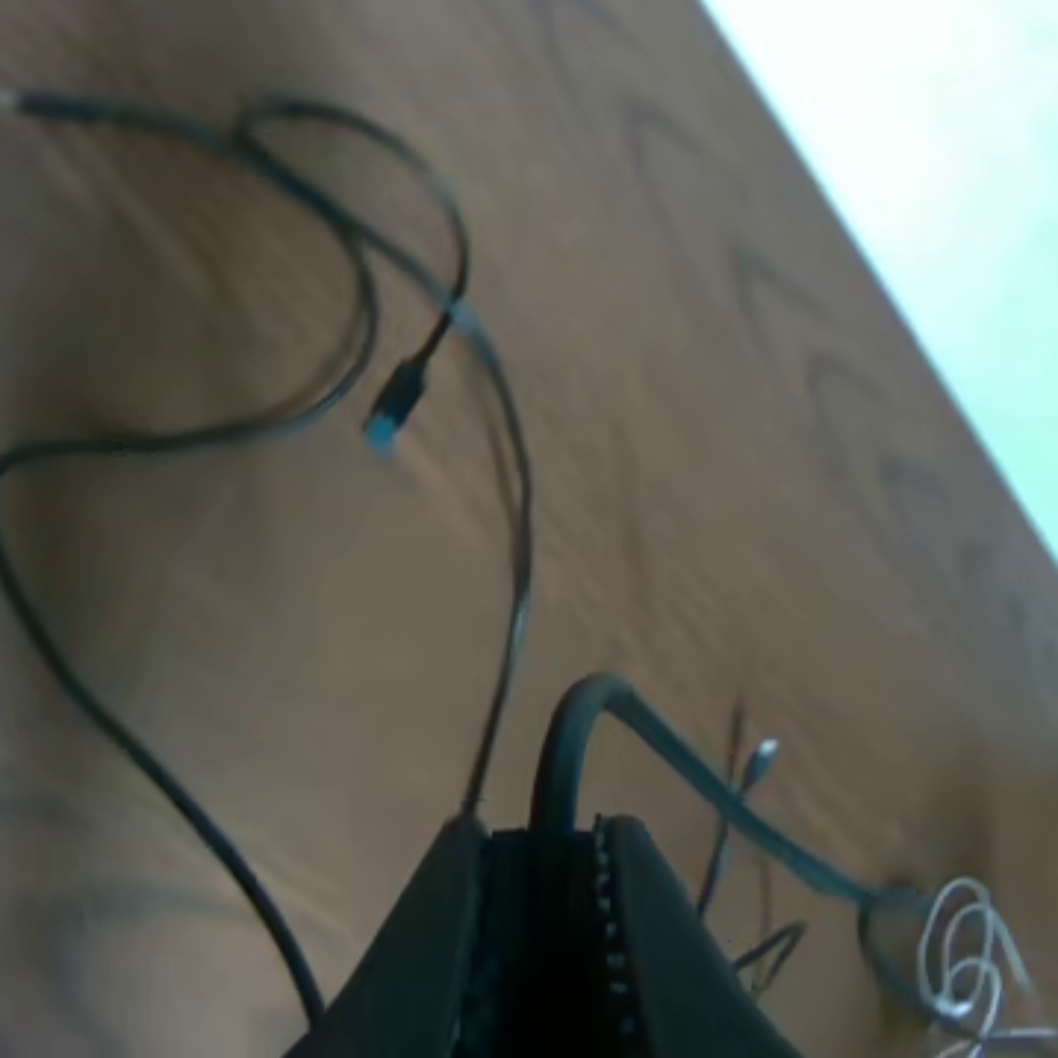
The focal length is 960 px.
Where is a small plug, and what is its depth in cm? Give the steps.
Location: (405, 387)
Endpoints: (371, 443), (421, 359)
Apparent span = √((421 - 371)² + (443 - 359)²) = 98 px
Actual span ≈ 4.5 cm
Distance from the camera = focal length · actual span / apparent span = 960 · 4.5 / 98 = 44.1 cm
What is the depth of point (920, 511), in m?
0.70
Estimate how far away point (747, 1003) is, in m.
0.06
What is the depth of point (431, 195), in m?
0.44
